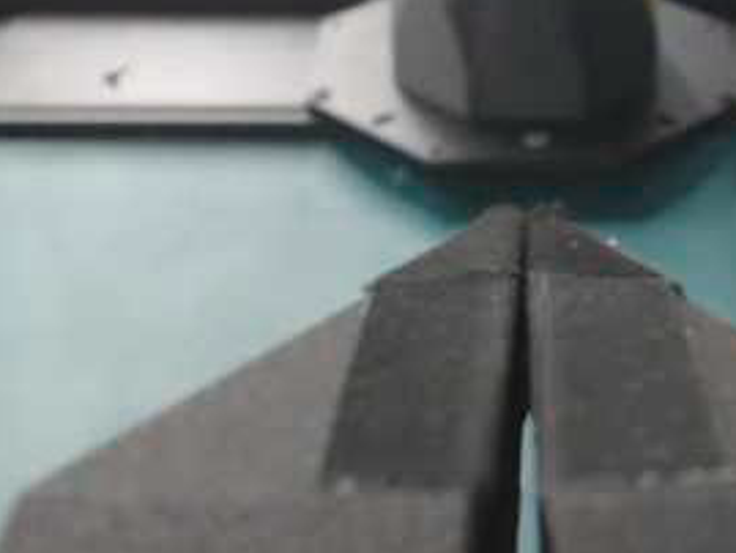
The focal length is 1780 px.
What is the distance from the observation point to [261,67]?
2.513 ft

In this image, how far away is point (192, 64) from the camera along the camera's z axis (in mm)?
773

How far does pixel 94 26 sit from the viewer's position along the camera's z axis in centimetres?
81.3

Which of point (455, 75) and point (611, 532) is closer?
point (611, 532)

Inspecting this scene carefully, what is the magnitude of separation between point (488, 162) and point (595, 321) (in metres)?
0.522

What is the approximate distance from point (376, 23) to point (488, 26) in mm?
118

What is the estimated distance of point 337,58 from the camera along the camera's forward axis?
717mm

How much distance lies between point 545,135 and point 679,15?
12.3 cm

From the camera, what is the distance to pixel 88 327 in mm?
607

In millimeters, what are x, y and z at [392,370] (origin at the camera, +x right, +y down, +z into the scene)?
(2, 6, 110)

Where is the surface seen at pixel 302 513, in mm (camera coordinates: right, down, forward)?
(-3, 12, 89)

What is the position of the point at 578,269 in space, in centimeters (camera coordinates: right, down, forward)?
(1.6, 0.0, 13.3)

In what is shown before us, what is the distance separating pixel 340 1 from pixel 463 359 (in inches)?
27.91

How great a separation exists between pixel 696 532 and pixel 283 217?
0.579m

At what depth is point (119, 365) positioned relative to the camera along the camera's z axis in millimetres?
587

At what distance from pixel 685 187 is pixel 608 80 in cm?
4.9

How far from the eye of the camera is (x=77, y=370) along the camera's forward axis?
1.920 feet

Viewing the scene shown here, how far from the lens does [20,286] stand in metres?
0.632

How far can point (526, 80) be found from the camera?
641 millimetres
